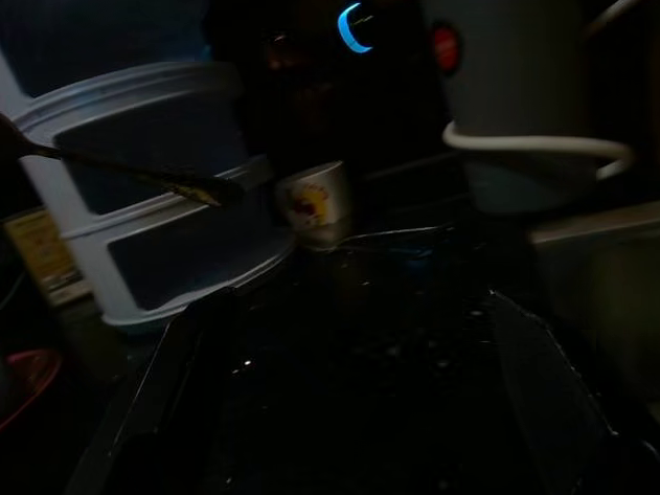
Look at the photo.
What's the distance from my viewpoint to the spot at x=453, y=107? Answer in a sentence.
The camera depth at the spot at x=453, y=107 is 39.0 cm.
What's the distance from my viewpoint to the spot at x=513, y=216? Answer in a sentence.
The camera depth at the spot at x=513, y=216 is 38.6 cm.
What's the distance from my viewpoint to the spot at x=561, y=143? Answer in a sentence.
The camera depth at the spot at x=561, y=143 is 32.9 cm.
What's the distance from my viewpoint to the spot at x=111, y=453? Answer in a sentence.
The camera depth at the spot at x=111, y=453 is 6.1 cm.
What's the distance from my viewpoint to the spot at x=342, y=13? Answer in a sentence.
The camera depth at the spot at x=342, y=13 is 49.3 cm.
What's the distance from my viewpoint to the spot at x=93, y=212? Answer in a sentence.
The camera depth at the spot at x=93, y=212 is 38.2 cm.
